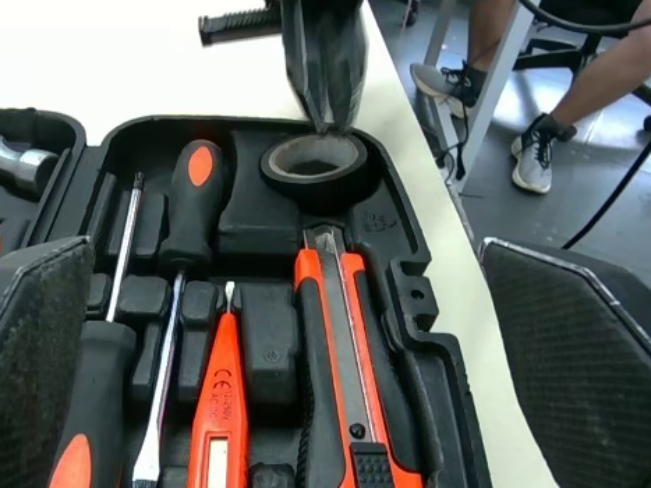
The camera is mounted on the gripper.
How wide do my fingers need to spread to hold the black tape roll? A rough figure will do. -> Roughly 48 mm
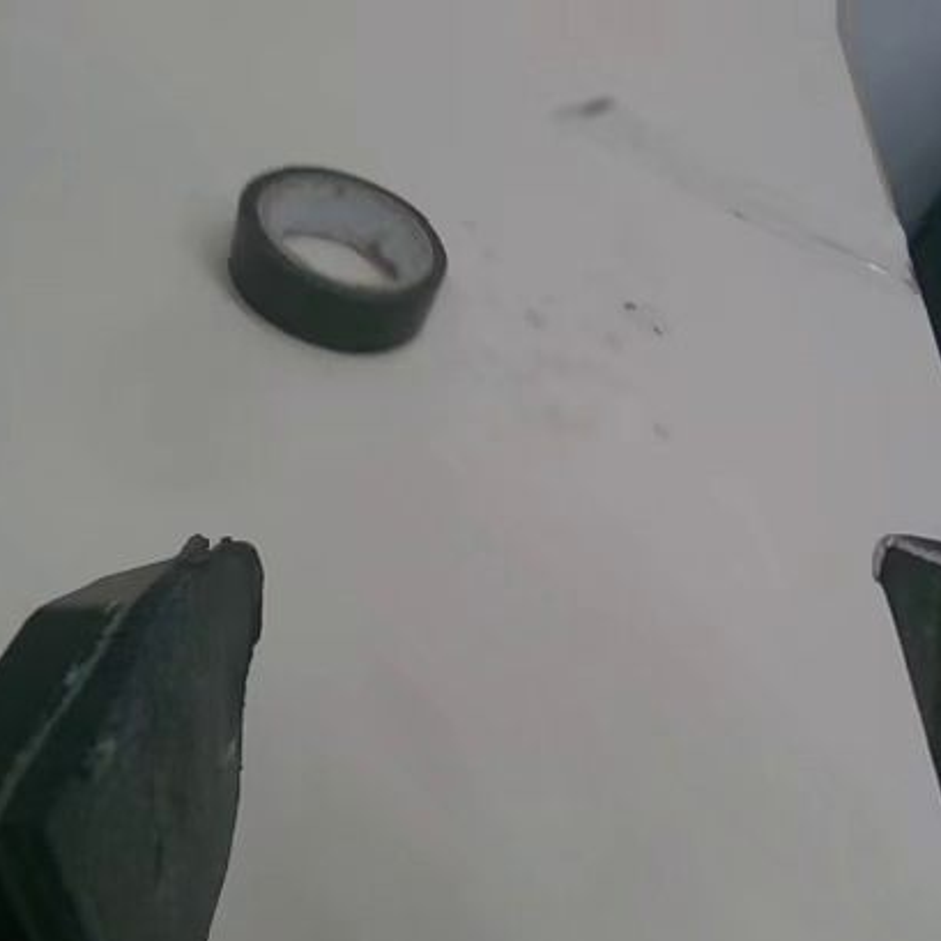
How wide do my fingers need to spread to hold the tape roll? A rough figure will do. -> Roughly 51 mm
